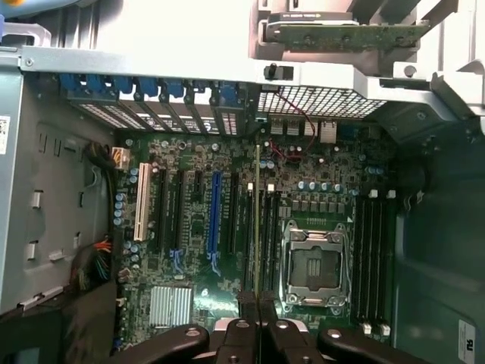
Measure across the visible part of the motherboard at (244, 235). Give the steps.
Physical size ≈ 30.9 cm
Edges: (122, 240), (393, 231)
Size in pixels = √((393 − 122)² + (240 − 231)²) = 271 px
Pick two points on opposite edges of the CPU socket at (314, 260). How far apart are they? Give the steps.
Physical size ≈ 8.3 cm
Edges: (314, 230), (314, 305)
Size in pixels = 305 − 230 = 75 px
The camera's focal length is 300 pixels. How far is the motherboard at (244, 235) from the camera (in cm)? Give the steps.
Depth = focal length × physical size ÷ size in pixels = 300 × 30.9 ÷ 271 = 34.2 cm
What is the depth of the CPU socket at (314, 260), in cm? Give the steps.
Depth = focal length × physical size ÷ size in pixels = 300 × 8.3 ÷ 75 = 33.2 cm
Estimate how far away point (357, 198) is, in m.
0.341
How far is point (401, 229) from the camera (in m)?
0.335
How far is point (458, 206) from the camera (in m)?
0.243
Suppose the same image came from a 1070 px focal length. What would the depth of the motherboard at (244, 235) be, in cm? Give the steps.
Depth = focal length × physical size ÷ size in pixels = 1070 × 30.9 ÷ 271 = 122.0 cm
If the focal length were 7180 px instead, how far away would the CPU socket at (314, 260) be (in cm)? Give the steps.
Depth = focal length × physical size ÷ size in pixels = 7180 × 8.3 ÷ 75 = 794.6 cm
